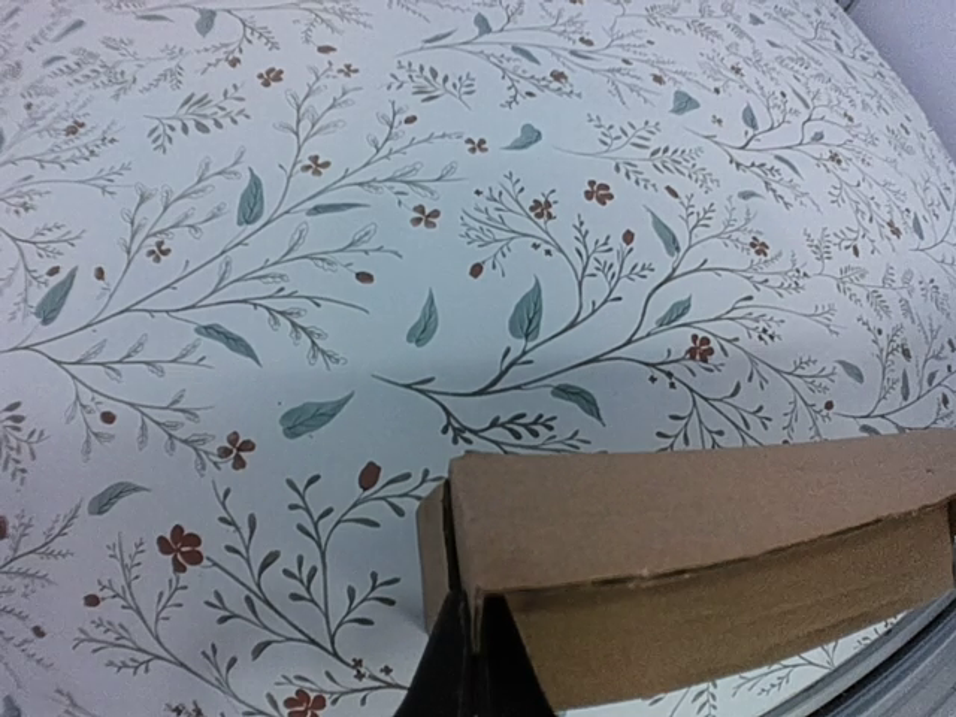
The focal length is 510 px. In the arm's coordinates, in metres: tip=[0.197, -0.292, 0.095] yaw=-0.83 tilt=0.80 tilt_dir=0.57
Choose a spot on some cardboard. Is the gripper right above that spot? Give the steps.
Cardboard: at (655, 574)
Spot straight below the gripper: (474, 614)
Error right in the image: about 0.024 m
Error up in the image: about 0.010 m
Image right, in the arm's axes = (cos(yaw), sin(yaw)) = (cos(-0.83), sin(-0.83)) = (0.675, -0.738)
Image up, in the arm's axes = (-sin(yaw), cos(yaw)) = (0.738, 0.675)
Move = error right * image right + error up * image up = 0.024 * (0.675, -0.738) + 0.010 * (0.738, 0.675) = (0.024, -0.011) m
Goal = tip + move = (0.197, -0.292) + (0.024, -0.011) = (0.221, -0.303) m
Length of the move = sqrt(0.024^2 + (-0.011)^2) = 0.026 m
Lined up (within 0.02 m)? 0.026 >= 0.02, so no
